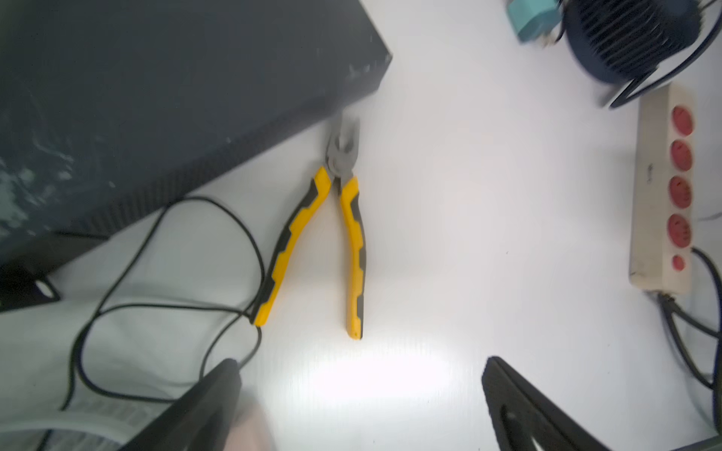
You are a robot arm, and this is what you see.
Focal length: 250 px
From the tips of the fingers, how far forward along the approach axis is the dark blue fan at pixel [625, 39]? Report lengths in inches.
11.0 inches.

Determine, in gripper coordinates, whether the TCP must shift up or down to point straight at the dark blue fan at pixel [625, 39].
Up.

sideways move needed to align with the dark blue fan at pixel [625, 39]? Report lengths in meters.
0.300 meters to the right.

